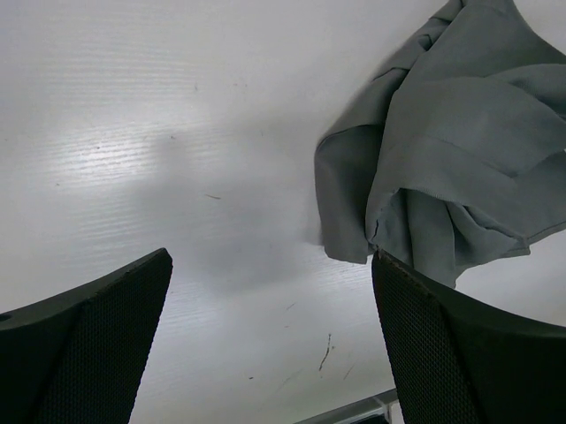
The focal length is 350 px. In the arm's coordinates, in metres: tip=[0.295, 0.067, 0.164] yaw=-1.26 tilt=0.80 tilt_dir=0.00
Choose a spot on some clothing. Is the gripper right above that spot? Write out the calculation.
Clothing: at (460, 150)
Where the gripper would land: (223, 211)
Error right in the image ~ 0.177 m
Error up in the image ~ 0.051 m
Image right, in the arm's axes = (cos(yaw), sin(yaw)) = (cos(-1.26), sin(-1.26)) = (0.306, -0.952)
Image up, in the arm's axes = (-sin(yaw), cos(yaw)) = (0.952, 0.306)
Move = error right * image right + error up * image up = 0.177 * (0.306, -0.952) + 0.051 * (0.952, 0.306) = (0.103, -0.153) m
Target = tip + move = (0.295, 0.067) + (0.103, -0.153) = (0.398, -0.086) m
Length of the move = sqrt(0.103**2 + (-0.153)**2) = 0.184 m
Lined up (within 0.02 m)? 0.184 >= 0.02, so no
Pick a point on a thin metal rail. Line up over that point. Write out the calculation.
Thin metal rail: at (362, 408)
Where the gripper would land: (223, 211)
Error right in the image ~ 0.147 m
Error up in the image ~ -0.223 m
Image right, in the arm's axes = (cos(yaw), sin(yaw)) = (cos(-1.26), sin(-1.26)) = (0.306, -0.952)
Image up, in the arm's axes = (-sin(yaw), cos(yaw)) = (0.952, 0.306)
Move = error right * image right + error up * image up = 0.147 * (0.306, -0.952) + (-0.223) * (0.952, 0.306) = (-0.167, -0.208) m
Target = tip + move = (0.295, 0.067) + (-0.167, -0.208) = (0.128, -0.141) m
Length of the move = sqrt((-0.167)**2 + (-0.208)**2) = 0.267 m
Lined up before the move (within 0.02 m)? 0.267 >= 0.02, so no
